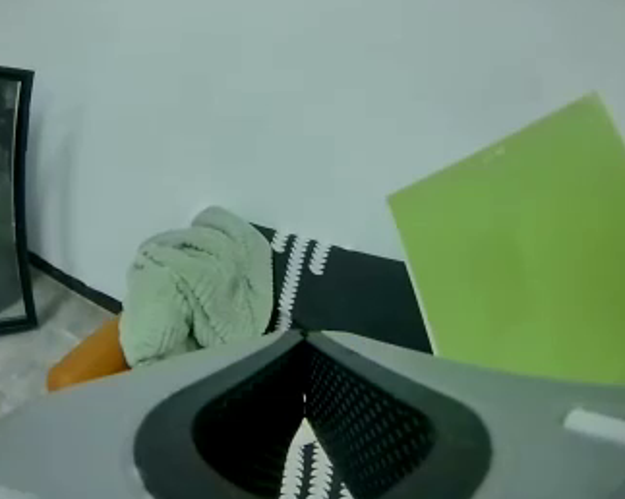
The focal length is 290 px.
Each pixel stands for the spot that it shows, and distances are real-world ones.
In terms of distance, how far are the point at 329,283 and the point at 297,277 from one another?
0.328 ft

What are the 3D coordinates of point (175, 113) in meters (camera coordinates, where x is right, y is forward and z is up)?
(-0.473, 0.860, 0.452)

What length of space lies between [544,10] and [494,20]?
7.60 inches

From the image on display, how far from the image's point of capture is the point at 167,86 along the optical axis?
2.734 feet

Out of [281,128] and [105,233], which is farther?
[105,233]

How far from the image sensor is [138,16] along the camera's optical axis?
0.759 meters

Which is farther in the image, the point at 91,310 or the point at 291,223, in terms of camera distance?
the point at 91,310

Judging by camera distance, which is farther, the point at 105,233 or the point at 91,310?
the point at 91,310

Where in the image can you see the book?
[536,244]

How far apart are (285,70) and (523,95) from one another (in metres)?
0.732

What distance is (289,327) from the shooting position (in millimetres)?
924

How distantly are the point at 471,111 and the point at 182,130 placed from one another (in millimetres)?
922

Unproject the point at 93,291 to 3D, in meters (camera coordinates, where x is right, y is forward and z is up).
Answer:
(-1.039, 1.224, -0.238)

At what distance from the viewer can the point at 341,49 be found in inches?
28.29

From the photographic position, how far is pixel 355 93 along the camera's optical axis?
757mm

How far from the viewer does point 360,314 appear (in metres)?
0.882

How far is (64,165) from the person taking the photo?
40.28 inches

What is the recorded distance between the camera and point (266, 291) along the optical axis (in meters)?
0.807
